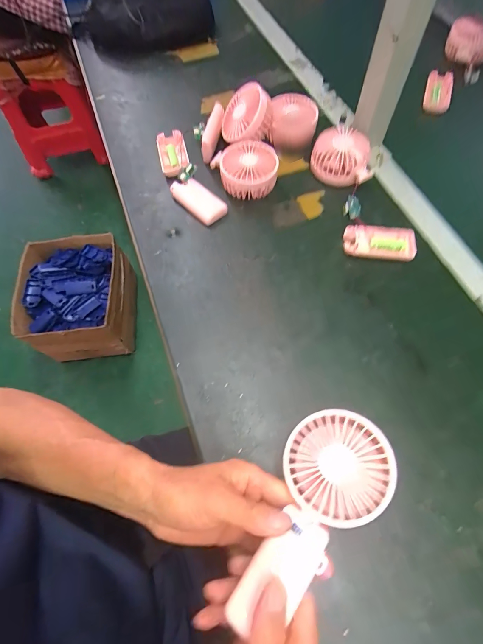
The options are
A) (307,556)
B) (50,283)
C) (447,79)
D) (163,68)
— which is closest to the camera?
(307,556)

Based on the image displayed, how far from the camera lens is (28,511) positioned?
0.289 metres

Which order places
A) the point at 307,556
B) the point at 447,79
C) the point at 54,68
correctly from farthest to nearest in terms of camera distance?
1. the point at 54,68
2. the point at 447,79
3. the point at 307,556

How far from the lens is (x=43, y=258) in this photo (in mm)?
1061

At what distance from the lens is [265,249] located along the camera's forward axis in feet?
1.498

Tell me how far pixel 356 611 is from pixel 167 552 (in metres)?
0.194

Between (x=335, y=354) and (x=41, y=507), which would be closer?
(x=41, y=507)

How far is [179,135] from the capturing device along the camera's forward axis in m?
0.542

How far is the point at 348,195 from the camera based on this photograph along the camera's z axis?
0.497m

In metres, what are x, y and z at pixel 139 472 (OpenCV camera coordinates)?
(-0.094, 0.138, 0.297)

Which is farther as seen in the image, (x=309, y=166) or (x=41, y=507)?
(x=309, y=166)

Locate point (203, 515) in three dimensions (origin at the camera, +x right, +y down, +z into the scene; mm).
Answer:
(-31, 155, 259)

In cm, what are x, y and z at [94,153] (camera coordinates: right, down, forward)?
(-64.9, -74.1, 142.2)

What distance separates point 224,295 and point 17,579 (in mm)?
331

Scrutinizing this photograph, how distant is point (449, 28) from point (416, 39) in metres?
0.385

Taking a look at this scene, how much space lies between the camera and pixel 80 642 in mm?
256

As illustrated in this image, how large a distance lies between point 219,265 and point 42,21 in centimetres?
116.7

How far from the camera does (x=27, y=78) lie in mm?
1214

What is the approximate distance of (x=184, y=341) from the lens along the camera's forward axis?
41.1 centimetres

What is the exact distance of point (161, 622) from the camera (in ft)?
1.127

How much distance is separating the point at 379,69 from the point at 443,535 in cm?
57.6

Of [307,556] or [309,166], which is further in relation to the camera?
[309,166]

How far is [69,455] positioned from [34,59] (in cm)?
141.9
